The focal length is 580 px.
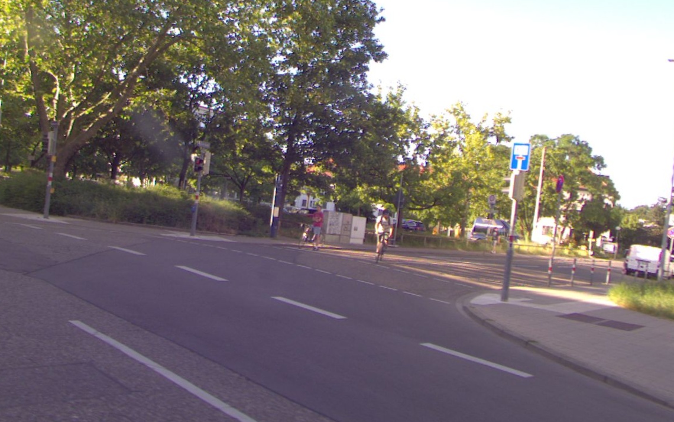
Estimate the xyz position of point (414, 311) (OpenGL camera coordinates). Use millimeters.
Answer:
(1395, -1776, -10876)

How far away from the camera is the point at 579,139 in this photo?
270ft

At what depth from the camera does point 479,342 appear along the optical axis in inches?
348

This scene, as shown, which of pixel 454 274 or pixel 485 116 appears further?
pixel 485 116

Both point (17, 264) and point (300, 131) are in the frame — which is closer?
point (17, 264)

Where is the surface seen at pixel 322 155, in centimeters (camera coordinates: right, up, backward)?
(-85, 300, -3283)

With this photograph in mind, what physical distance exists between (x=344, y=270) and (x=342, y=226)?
13.4m

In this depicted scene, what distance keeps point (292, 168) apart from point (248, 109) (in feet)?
32.2

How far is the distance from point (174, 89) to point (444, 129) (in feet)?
71.3

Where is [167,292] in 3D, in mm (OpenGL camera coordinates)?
(-2582, -1193, -8664)

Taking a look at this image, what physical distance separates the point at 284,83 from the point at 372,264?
48.1 feet

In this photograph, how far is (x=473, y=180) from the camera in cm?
4373

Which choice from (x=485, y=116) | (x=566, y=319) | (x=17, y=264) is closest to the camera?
(x=17, y=264)

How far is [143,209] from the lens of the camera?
22.5 metres

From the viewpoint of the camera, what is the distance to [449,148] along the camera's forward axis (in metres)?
39.1

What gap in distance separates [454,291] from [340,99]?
16.9 metres

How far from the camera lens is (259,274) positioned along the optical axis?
41.2 ft

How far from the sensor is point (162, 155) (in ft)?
114

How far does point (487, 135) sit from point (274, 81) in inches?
811

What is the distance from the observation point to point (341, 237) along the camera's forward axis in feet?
97.0

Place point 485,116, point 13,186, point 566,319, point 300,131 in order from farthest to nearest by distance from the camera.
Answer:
point 485,116
point 300,131
point 13,186
point 566,319

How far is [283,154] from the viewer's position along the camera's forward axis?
3317 cm

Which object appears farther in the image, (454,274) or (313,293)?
(454,274)
